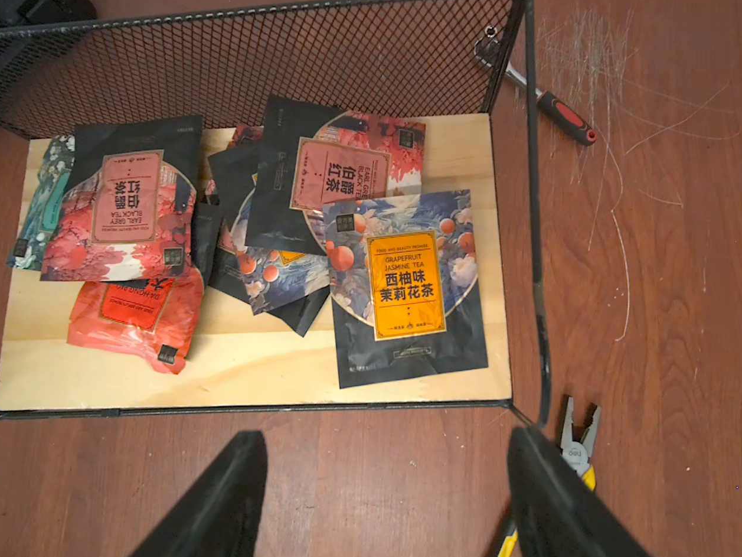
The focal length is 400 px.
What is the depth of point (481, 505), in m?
0.35
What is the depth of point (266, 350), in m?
0.22
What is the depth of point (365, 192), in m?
0.22
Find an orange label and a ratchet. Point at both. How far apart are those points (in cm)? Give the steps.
Orange label: at (405, 284), depth ≈ 21.4 cm
Ratchet: at (565, 117), depth ≈ 39.2 cm
Difference across the image ≈ 20.9 cm
Depth difference = 39.2 - 21.4 = 17.8 cm
Distance = sqrt(difference across the image^2 + depth difference^2) = sqrt(20.9^2 + 17.8^2) = 27.5 cm
